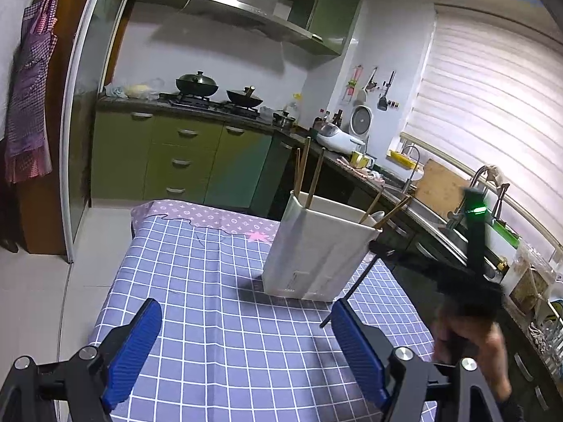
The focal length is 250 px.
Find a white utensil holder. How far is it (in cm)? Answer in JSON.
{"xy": [318, 251], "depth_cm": 34.8}
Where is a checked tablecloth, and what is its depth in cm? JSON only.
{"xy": [231, 338], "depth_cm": 30.8}
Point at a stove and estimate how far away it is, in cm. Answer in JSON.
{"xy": [194, 102], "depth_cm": 165.3}
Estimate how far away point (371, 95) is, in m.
1.566
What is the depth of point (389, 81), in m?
1.395
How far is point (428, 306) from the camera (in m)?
0.758
